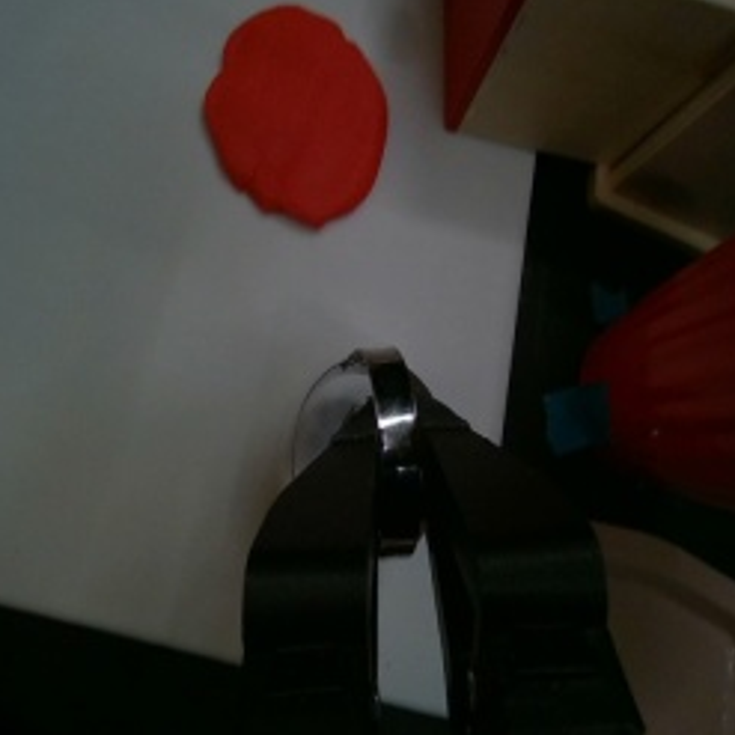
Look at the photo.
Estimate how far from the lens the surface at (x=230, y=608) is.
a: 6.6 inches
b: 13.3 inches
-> a
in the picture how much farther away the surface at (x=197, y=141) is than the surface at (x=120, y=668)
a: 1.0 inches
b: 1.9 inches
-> a
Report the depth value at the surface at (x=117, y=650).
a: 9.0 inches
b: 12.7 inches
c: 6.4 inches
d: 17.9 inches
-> c
